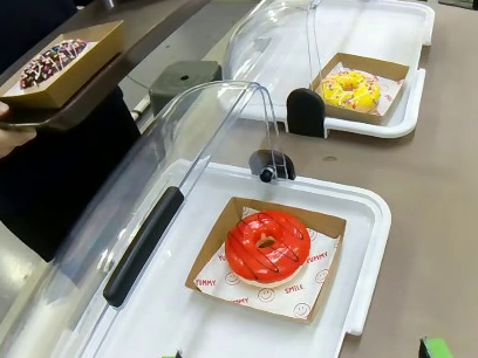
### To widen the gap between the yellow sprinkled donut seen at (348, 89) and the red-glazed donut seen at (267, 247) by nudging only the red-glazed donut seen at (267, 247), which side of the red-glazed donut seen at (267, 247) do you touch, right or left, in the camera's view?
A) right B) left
A

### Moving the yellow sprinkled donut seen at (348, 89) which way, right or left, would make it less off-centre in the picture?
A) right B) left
B

